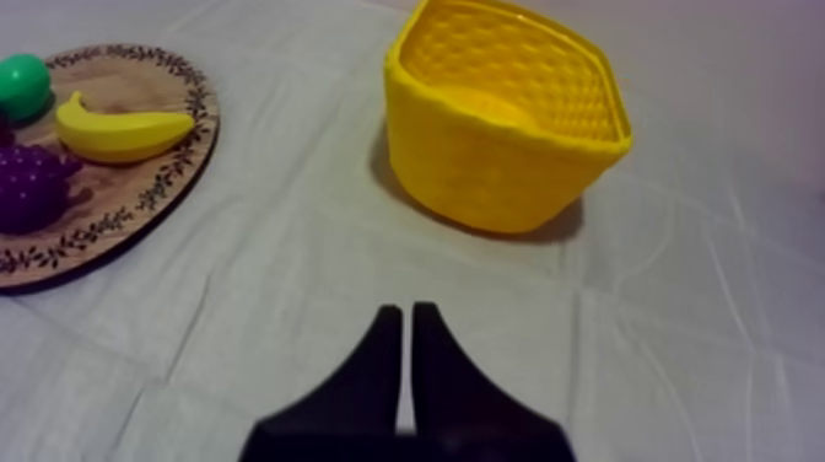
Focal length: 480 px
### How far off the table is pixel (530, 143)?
9.8 centimeters

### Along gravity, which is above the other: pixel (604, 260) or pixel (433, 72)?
pixel (433, 72)

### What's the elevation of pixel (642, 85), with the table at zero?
1.8 centimeters

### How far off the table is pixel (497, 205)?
3.6 centimeters

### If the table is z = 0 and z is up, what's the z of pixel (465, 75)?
2.0 centimeters

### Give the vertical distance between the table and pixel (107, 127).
3.4 centimeters

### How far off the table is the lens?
25.6 centimeters

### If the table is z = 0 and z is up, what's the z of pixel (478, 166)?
6.7 centimeters

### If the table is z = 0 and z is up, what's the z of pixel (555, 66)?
6.5 centimeters

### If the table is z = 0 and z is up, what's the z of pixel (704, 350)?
0.0 centimeters

